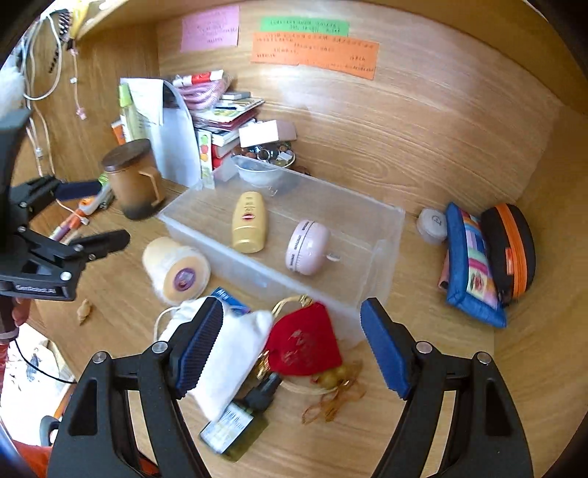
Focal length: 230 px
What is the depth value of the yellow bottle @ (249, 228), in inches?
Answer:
approximately 11.3in
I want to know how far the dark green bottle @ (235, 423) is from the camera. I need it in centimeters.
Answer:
approximately 13.4cm
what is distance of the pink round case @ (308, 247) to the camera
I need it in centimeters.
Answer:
approximately 23.2cm
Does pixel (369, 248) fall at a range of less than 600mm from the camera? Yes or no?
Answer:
yes
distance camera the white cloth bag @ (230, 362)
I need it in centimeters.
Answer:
approximately 16.0cm
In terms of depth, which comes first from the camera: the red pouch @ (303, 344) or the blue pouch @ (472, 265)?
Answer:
the red pouch
